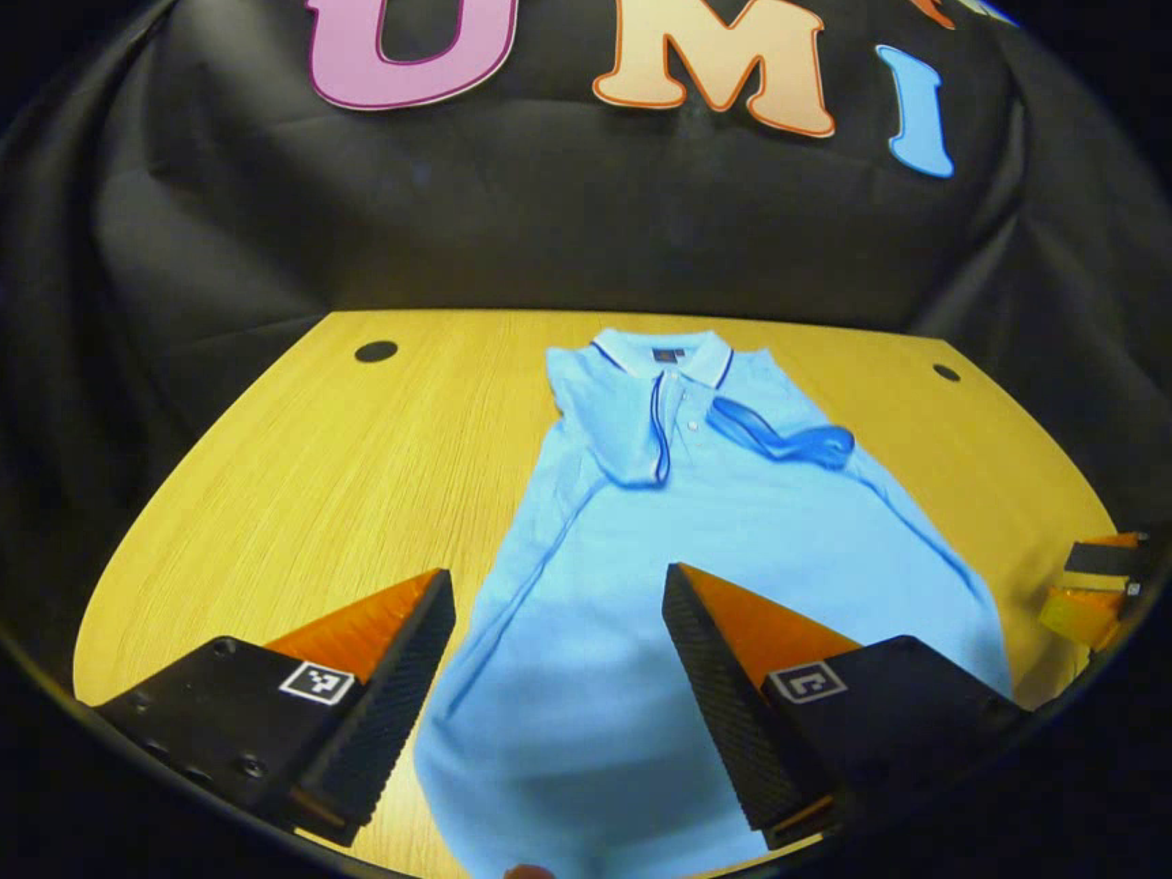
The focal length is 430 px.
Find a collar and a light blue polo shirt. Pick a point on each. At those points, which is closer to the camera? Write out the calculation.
Collar: pixel (632, 350), depth ~ 50.6 cm
Light blue polo shirt: pixel (698, 472), depth ~ 31.8 cm
Depths: 31.8 < 50.6
Answer: light blue polo shirt
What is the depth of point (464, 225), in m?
0.516
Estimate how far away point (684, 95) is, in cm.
39.3
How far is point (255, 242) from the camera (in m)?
0.475
